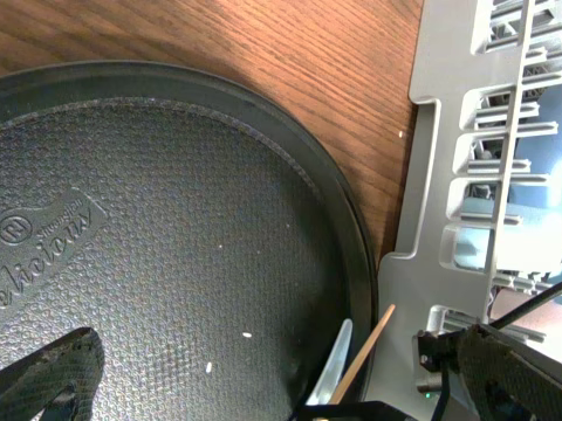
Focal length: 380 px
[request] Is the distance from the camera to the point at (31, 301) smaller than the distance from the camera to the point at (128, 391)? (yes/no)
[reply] yes
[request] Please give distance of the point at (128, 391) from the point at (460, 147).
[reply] 31 cm
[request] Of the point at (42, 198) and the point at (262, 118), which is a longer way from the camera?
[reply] the point at (262, 118)
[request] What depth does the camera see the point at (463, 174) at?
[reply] 32 cm
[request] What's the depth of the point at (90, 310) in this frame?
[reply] 21 cm
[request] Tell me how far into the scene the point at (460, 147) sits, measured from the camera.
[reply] 33 cm
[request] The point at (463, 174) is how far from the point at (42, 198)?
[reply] 31 cm
